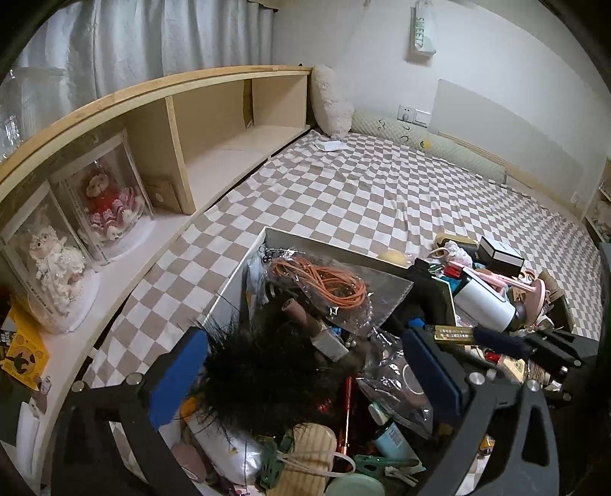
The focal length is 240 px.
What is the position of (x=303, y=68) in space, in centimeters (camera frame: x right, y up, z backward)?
(0.3, 72.9, -66.1)

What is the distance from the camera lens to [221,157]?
25.71 inches

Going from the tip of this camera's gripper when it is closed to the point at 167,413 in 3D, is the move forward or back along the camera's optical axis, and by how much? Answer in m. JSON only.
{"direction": "back", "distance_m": 0.069}

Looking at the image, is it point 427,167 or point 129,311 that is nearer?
point 129,311

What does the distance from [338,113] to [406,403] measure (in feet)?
3.305

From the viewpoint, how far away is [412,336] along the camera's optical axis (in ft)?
0.314

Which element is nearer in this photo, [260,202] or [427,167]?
[260,202]

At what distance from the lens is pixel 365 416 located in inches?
6.36

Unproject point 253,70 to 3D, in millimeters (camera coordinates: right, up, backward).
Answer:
(-121, 465, -421)

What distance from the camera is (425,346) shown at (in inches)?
3.38

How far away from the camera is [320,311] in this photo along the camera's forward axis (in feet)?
0.671

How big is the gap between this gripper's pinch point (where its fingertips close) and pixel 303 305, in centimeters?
9.6

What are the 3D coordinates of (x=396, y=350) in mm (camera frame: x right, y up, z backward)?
(74, -71, -166)

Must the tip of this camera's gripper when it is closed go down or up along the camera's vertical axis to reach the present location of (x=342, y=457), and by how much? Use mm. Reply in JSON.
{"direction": "down", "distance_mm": 107}

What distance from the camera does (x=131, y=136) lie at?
30.3 centimetres

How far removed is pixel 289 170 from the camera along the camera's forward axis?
64.0cm

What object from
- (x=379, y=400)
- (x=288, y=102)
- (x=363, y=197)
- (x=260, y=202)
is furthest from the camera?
(x=288, y=102)

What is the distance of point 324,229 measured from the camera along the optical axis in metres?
0.492

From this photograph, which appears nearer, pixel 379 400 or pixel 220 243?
pixel 379 400

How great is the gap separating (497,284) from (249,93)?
3.589 feet

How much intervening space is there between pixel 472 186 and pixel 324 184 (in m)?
0.674

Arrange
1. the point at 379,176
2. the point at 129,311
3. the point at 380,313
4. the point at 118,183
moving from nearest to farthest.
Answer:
1. the point at 380,313
2. the point at 129,311
3. the point at 118,183
4. the point at 379,176

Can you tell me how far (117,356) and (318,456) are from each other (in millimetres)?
308

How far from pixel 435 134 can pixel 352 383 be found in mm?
1216

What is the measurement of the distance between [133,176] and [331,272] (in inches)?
15.80

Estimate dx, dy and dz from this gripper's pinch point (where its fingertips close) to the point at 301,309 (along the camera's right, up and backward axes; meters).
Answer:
(-0.002, -0.012, -0.095)

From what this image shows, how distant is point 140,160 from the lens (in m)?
0.346
